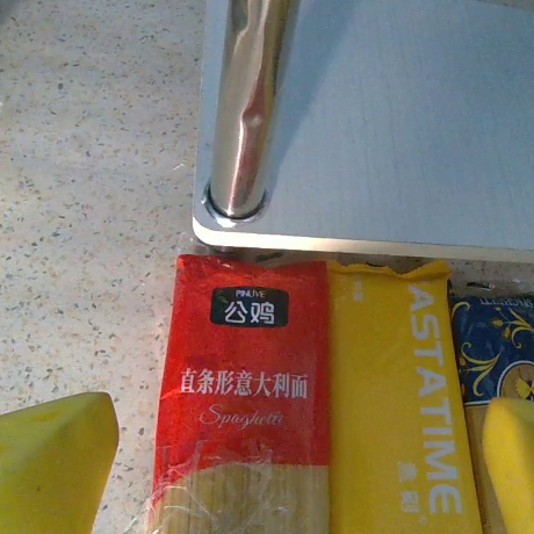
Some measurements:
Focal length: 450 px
**Question:** Which way, right or left in the camera view, would the red pack at (x=244, y=389) need to slide to close the horizontal gap with the yellow pack at (x=402, y=473)?
**Answer:** right

**Question:** Would nudging the red pack at (x=244, y=389) leftward in the camera's view give it more room from the yellow pack at (x=402, y=473)?
**Answer:** yes

**Question:** If a banner gradually covered the image from the top down, which of the red pack at (x=244, y=389) or the yellow pack at (x=402, y=473) would be hidden first?
**Answer:** the red pack

